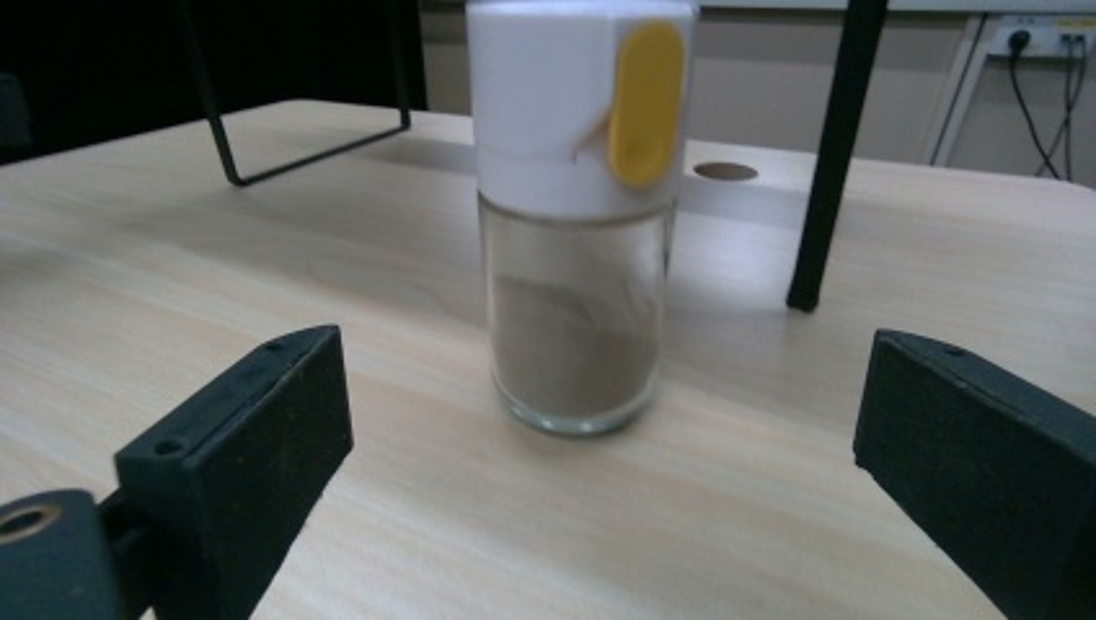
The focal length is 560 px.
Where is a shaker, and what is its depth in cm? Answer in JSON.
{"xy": [577, 220], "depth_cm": 16.4}
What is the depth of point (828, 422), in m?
0.214
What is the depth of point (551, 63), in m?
0.141
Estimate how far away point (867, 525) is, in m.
0.174
